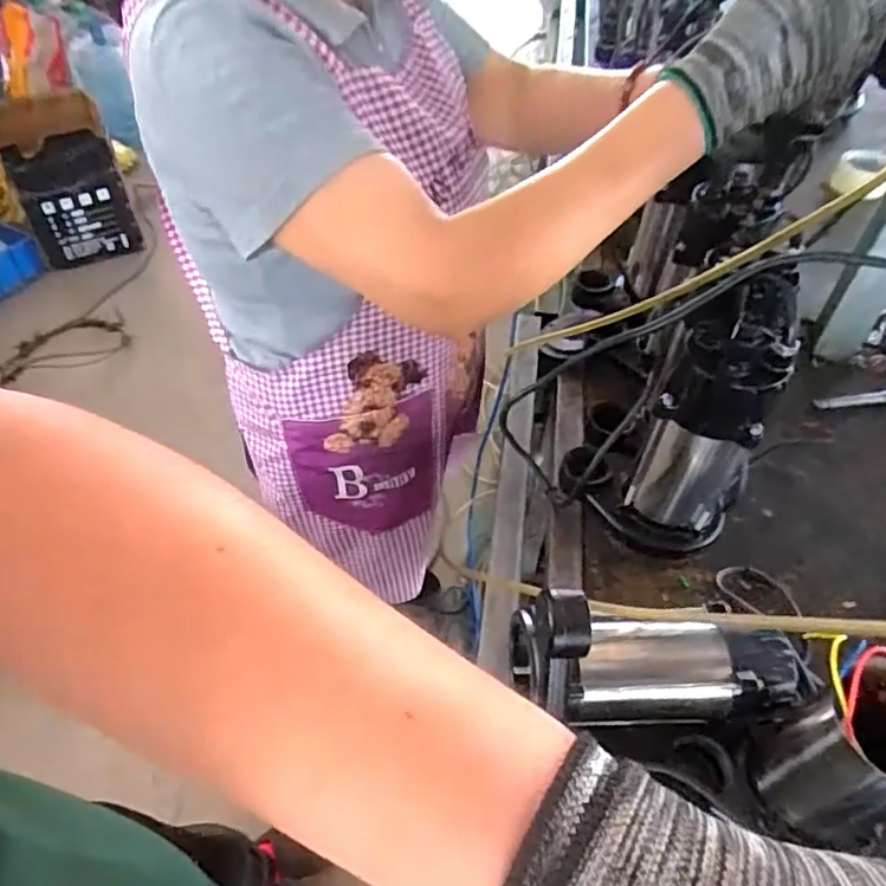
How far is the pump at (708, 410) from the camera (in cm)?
62.3
